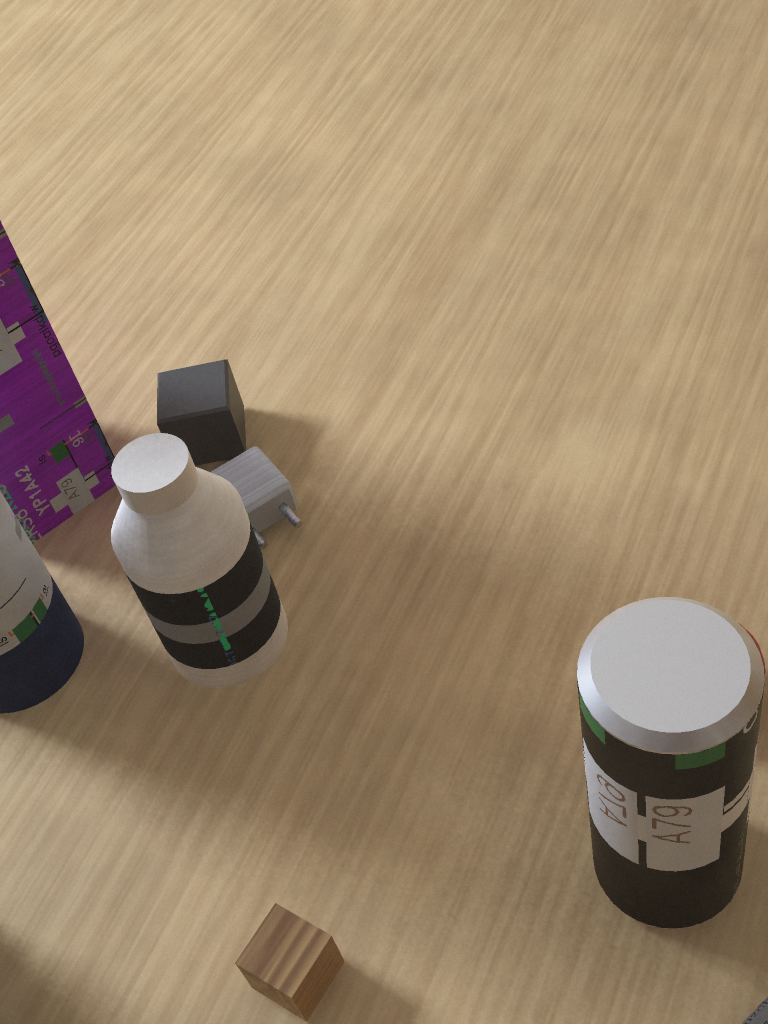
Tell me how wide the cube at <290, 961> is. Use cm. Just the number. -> 3.4
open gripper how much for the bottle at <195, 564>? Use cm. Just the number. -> 5.2
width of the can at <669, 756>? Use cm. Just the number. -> 5.0
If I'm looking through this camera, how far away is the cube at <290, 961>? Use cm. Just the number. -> 44.1
